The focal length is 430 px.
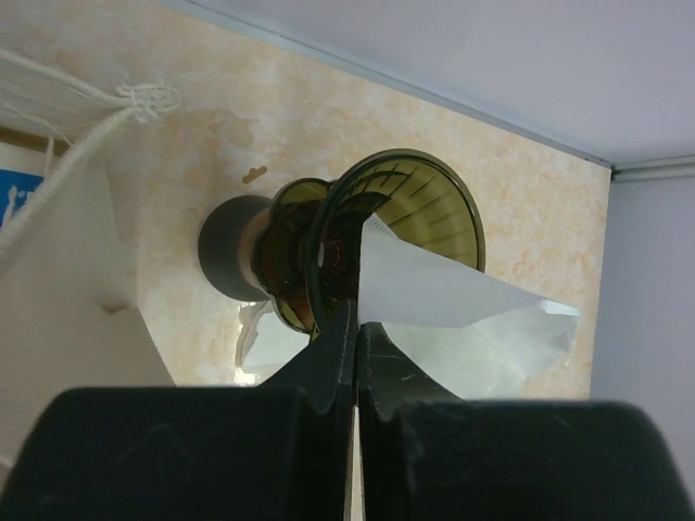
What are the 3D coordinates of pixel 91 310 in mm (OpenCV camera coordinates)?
(-181, 35, 291)

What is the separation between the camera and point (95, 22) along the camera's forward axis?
296 millimetres

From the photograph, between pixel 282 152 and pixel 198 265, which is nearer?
pixel 198 265

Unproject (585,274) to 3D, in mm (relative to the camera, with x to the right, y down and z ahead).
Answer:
(380, 21, 687)

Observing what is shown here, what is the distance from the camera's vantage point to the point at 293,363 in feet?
0.30

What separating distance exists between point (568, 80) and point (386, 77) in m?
0.19

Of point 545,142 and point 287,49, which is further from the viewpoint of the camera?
point 545,142

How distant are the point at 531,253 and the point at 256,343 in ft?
1.37

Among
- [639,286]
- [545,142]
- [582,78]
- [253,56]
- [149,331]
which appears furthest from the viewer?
[639,286]

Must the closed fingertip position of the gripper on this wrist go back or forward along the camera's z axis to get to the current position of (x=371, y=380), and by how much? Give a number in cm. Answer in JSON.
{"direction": "back", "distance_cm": 6.8}

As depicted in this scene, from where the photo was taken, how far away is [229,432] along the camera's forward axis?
0.105ft

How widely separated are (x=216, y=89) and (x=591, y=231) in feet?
2.02

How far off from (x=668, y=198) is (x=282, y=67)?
0.67 metres

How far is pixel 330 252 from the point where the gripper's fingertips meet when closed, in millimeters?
108

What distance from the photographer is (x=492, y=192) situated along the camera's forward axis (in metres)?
0.54

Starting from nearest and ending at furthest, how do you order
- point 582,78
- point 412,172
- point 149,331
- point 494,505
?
point 494,505
point 412,172
point 149,331
point 582,78

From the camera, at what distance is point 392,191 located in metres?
0.22

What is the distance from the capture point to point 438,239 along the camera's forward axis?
0.762ft

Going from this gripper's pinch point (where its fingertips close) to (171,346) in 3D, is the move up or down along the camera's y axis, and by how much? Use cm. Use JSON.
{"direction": "down", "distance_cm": 5.0}

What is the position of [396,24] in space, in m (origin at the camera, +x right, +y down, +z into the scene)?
(0.037, -0.201, 0.357)

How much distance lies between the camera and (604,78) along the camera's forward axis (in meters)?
0.42

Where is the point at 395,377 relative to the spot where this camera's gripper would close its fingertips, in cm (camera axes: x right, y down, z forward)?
(0.7, 0.4, -6.6)

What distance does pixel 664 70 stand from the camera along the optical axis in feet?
1.30

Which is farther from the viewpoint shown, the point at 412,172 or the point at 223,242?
the point at 223,242

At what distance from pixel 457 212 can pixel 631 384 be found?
709 mm

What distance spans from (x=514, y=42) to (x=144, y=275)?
1.198 ft

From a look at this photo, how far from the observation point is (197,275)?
34.7cm
